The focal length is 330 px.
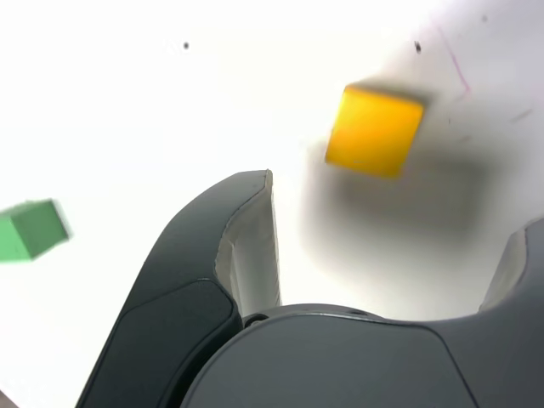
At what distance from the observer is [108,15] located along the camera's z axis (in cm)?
21.7

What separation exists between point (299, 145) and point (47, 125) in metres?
0.205

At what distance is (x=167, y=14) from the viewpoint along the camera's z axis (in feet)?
0.679

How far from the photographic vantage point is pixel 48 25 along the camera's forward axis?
0.755 feet

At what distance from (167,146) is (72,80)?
0.279 ft

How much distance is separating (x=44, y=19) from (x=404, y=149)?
254 millimetres

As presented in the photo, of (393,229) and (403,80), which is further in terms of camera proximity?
(393,229)

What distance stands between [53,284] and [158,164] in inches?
7.81

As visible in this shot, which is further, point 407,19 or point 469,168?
point 469,168

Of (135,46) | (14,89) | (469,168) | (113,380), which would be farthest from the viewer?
(14,89)

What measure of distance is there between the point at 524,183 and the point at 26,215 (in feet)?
1.192

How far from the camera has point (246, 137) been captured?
0.742ft

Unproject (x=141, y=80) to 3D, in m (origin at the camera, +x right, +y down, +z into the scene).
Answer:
(-0.089, -0.086, 0.229)

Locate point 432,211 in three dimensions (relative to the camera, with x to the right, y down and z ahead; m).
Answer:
(0.106, 0.004, 0.215)

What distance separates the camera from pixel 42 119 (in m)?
0.263

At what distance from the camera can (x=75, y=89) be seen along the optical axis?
245mm

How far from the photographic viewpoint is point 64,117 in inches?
10.12

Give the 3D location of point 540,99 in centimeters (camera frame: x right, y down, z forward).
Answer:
(14.6, -5.6, 17.7)

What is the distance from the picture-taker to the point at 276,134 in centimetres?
22.0

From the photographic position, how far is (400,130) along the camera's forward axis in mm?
164

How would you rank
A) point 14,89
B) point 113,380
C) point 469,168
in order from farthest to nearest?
1. point 14,89
2. point 469,168
3. point 113,380

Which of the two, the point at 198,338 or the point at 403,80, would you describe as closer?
the point at 198,338

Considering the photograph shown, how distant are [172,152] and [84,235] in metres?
0.131
